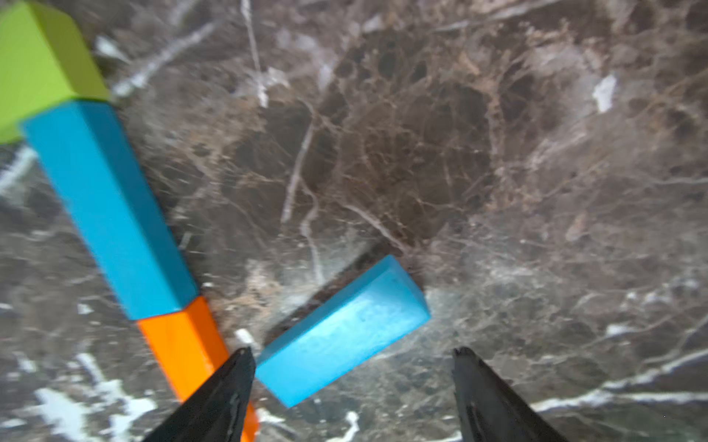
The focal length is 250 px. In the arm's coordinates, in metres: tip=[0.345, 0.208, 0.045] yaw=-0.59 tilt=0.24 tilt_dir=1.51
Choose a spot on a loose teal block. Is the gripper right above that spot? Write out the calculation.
Loose teal block: at (341, 329)
Where the gripper would land: (357, 333)
Offset right in the picture ~ -0.007 m
Offset up in the picture ~ 0.001 m
Picture right, in the arm's axes = (cos(yaw), sin(yaw)) = (cos(-0.59), sin(-0.59)) = (0.831, -0.556)
Picture up, in the arm's axes = (-sin(yaw), cos(yaw)) = (0.556, 0.831)
Move = offset right * picture right + offset up * picture up = -0.007 * (0.831, -0.556) + 0.001 * (0.556, 0.831) = (-0.005, 0.005) m
Target = tip + move = (0.345, 0.208) + (-0.005, 0.005) = (0.340, 0.213) m
Distance to move = sqrt((-0.005)**2 + 0.005**2) = 0.007 m
Lined up (within 0.02 m)? 0.007 < 0.02, so yes
